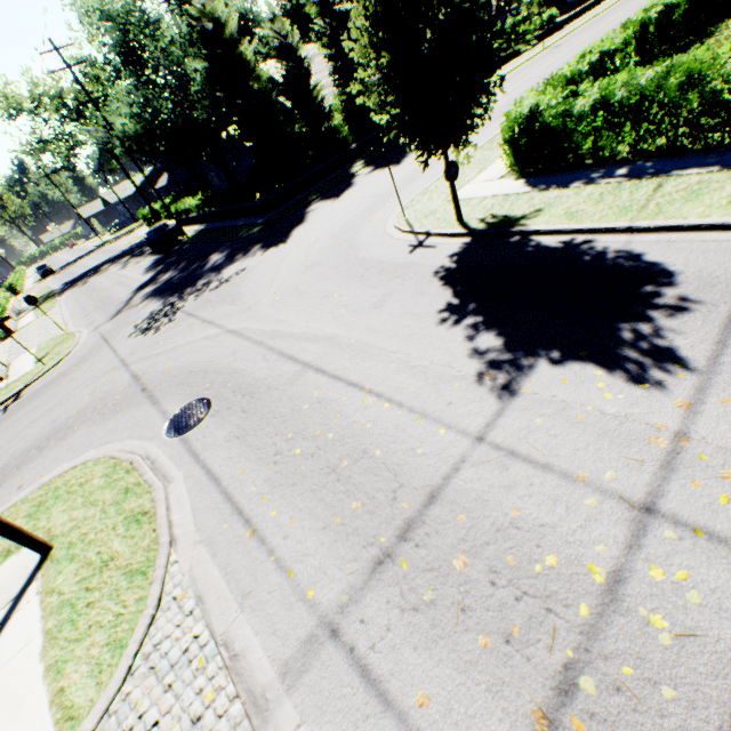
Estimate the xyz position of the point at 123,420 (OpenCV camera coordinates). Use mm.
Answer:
(-5933, 1361, 8977)

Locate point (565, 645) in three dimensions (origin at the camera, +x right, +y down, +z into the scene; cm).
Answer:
(161, 226, 294)

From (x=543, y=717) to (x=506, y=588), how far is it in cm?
87

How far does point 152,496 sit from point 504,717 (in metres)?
5.84

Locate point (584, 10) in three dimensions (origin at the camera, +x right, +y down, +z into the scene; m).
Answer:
(24.14, -39.15, 40.34)

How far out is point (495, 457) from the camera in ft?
14.5

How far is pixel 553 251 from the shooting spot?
7383 mm

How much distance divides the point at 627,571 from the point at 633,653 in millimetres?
602

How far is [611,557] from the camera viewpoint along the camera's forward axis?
10.7 ft

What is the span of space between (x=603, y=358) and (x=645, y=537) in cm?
243

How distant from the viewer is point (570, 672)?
2.82m

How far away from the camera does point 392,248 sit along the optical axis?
10.7m

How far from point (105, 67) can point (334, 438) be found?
1945 inches

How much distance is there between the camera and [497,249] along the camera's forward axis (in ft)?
27.3

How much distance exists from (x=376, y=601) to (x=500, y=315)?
484cm

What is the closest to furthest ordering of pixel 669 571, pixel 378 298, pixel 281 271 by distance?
pixel 669 571 < pixel 378 298 < pixel 281 271

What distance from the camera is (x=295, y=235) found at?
16188mm

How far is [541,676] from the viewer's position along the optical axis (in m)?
2.86

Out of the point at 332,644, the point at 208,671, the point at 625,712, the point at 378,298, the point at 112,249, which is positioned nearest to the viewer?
the point at 625,712

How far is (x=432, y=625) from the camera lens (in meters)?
3.38

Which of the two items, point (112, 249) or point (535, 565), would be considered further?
point (112, 249)

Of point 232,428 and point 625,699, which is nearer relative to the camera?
point 625,699

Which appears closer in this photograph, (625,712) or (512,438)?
(625,712)
